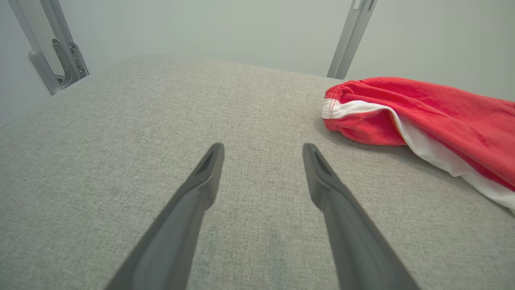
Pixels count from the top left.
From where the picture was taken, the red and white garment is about 0.193 m away.
